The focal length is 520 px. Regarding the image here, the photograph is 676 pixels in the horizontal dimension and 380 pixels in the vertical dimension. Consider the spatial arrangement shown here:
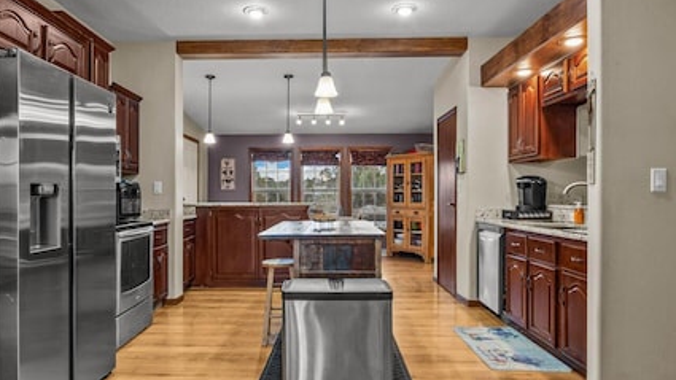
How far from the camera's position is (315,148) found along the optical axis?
34.2 feet

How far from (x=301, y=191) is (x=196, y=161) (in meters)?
2.18

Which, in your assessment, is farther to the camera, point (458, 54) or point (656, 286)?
point (458, 54)

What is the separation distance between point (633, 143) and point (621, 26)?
61 cm

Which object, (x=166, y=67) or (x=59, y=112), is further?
(x=166, y=67)

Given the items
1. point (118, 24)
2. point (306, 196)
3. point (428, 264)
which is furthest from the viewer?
point (306, 196)

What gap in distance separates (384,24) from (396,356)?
2801 mm

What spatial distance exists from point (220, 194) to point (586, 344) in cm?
825

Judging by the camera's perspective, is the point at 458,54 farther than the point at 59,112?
Yes

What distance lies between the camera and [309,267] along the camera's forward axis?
3.23m

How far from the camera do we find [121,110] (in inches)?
177

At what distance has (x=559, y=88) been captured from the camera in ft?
13.4

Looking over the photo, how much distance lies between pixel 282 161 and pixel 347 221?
6509mm

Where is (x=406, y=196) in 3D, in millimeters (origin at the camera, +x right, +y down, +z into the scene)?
(1189, 110, 9284)

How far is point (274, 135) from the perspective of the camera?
1040 cm

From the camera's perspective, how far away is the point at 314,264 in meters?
3.24

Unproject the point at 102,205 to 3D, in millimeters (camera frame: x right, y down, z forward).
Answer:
(-1317, 89, 2780)

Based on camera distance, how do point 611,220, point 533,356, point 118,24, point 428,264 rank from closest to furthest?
point 611,220
point 533,356
point 118,24
point 428,264

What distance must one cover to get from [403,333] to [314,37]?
2.81m

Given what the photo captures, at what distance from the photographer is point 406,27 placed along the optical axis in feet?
15.4

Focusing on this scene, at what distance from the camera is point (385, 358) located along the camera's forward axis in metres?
2.56

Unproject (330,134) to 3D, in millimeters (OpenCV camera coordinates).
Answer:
(-185, -1129, 10432)

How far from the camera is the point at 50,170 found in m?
2.26
